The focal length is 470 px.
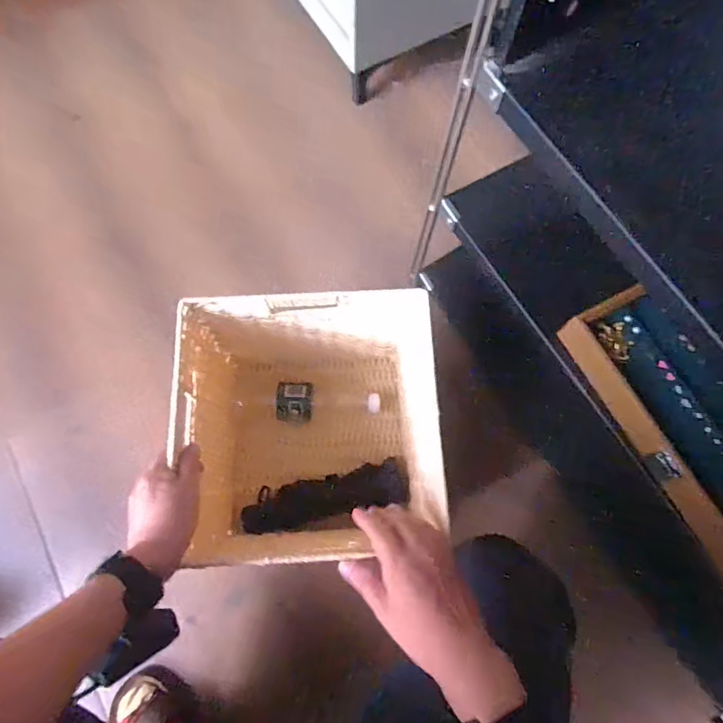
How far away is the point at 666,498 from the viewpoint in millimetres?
502

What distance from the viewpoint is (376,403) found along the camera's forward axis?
75.9cm

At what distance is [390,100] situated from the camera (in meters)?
0.994

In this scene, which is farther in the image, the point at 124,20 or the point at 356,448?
the point at 124,20

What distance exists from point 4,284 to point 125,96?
0.476 meters

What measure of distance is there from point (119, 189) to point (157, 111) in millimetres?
191

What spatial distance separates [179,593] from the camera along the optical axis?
665mm

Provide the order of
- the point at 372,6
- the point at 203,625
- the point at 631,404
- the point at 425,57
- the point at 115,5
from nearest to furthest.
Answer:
the point at 631,404 → the point at 203,625 → the point at 372,6 → the point at 425,57 → the point at 115,5

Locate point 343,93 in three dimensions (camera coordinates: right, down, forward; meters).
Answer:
(-0.040, -0.586, 1.027)

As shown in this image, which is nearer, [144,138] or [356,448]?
[356,448]

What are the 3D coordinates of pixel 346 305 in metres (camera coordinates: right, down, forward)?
(-0.019, -0.069, 0.583)

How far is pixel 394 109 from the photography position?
0.987 metres

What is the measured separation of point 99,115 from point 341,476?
0.917 m

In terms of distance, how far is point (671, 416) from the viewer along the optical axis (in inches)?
21.05

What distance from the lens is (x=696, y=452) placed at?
0.521 m

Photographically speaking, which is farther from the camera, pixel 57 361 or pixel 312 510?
pixel 57 361

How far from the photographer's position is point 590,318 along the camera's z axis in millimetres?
528

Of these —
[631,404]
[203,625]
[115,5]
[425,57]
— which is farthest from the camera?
[115,5]

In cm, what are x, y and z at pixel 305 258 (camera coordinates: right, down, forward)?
(-12.9, -23.7, 107.7)

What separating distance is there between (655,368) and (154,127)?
1072 millimetres

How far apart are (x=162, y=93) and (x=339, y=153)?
414mm

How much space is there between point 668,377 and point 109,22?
1.280 m

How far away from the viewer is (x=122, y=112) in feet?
3.327
